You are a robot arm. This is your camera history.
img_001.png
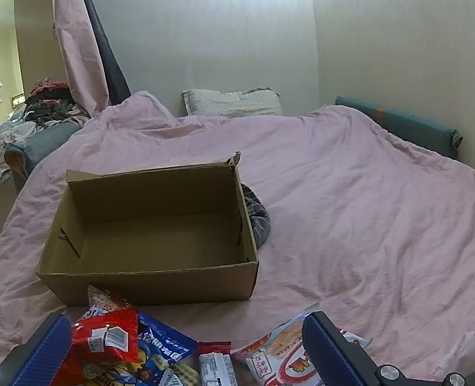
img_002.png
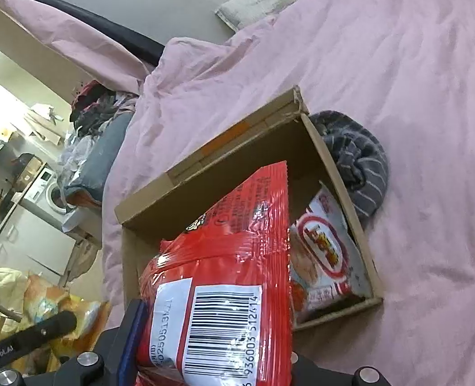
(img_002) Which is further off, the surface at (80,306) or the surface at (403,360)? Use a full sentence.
Between the surface at (80,306) and the surface at (403,360), the one lying at greater depth is the surface at (80,306).
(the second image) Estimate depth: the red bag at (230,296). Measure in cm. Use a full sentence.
The distance from the camera to the red bag at (230,296) is 8.2 cm.
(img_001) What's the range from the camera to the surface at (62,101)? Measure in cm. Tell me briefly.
The surface at (62,101) sits 98.9 cm from the camera.
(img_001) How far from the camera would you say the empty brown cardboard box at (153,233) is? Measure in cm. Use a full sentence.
The camera is separated from the empty brown cardboard box at (153,233) by 45.5 cm.
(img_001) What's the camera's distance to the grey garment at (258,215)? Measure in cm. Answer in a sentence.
The camera's distance to the grey garment at (258,215) comes out to 50.9 cm.
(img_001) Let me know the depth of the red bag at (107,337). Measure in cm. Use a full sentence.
Measured from the camera, the red bag at (107,337) is 18.8 cm away.
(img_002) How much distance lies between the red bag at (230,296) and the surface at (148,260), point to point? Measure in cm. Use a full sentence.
A string stretched from the red bag at (230,296) to the surface at (148,260) would measure 31.9 cm.
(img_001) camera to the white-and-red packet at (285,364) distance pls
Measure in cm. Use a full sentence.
From the look of it, the white-and-red packet at (285,364) is 21.1 cm from the camera.
